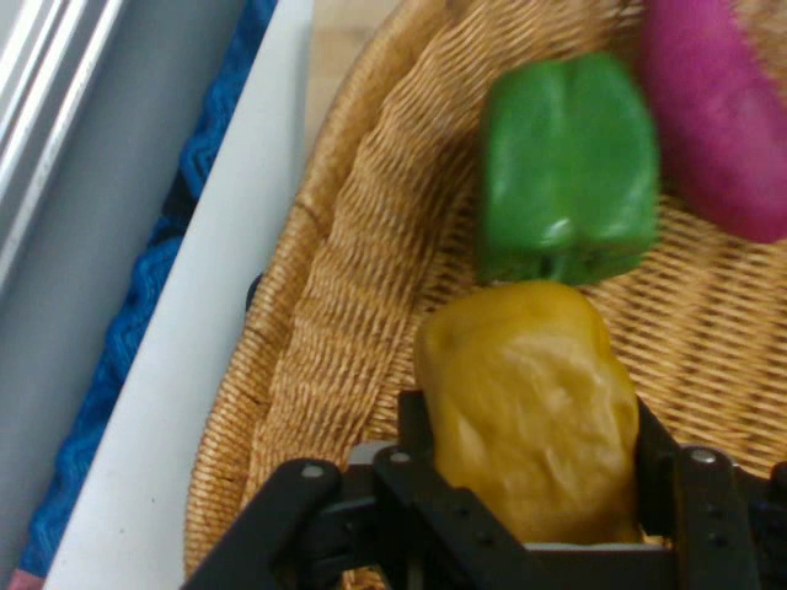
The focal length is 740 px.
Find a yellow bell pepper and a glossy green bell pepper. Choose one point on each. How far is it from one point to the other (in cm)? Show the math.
Yellow bell pepper: at (531, 407), depth ≈ 14.9 cm
Glossy green bell pepper: at (568, 166), depth ≈ 26.1 cm
Offset in the image plane ≈ 7.5 cm
Depth offset = 26.1 - 14.9 = 11.2 cm
Straight-line distance = √(offset in the image plane² + depth offset²) = √(7.5² + 11.2²) = 13.5 cm
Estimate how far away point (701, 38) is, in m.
0.275
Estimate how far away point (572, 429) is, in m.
0.148
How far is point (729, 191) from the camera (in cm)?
28.1
